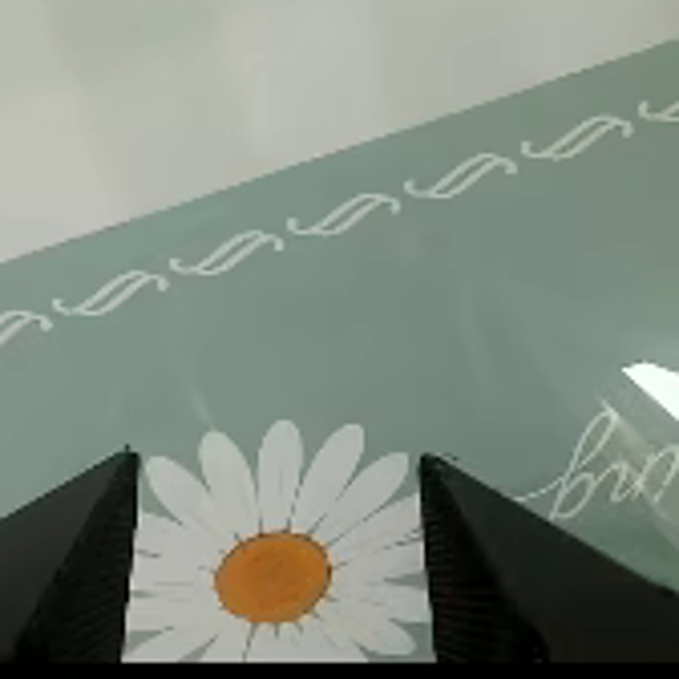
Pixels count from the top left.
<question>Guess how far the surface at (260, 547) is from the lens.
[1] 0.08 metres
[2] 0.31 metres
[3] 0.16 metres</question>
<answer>[2]</answer>
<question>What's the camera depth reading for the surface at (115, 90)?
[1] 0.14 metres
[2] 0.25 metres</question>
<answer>[2]</answer>
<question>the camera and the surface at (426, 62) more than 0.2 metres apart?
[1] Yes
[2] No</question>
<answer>[1]</answer>
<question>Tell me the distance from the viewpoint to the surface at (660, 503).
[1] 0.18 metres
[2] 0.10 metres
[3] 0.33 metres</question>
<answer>[3]</answer>
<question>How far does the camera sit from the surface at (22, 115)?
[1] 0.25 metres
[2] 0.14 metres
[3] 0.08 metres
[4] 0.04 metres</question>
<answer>[1]</answer>
